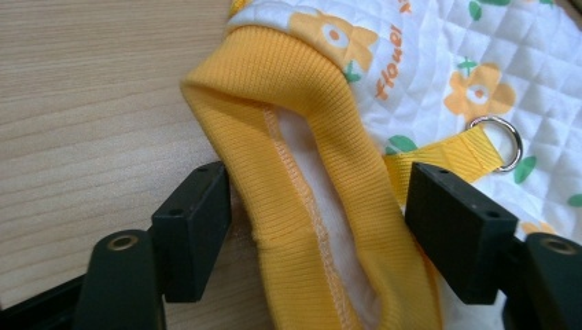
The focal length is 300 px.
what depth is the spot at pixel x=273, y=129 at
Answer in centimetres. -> 9.7 cm
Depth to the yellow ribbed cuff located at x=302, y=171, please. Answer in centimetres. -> 9.5 cm
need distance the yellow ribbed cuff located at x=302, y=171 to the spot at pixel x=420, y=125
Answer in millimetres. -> 58 mm
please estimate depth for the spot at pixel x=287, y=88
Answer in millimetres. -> 99 mm
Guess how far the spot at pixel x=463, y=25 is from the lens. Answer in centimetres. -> 15.5 cm
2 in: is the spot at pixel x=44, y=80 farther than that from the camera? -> Yep
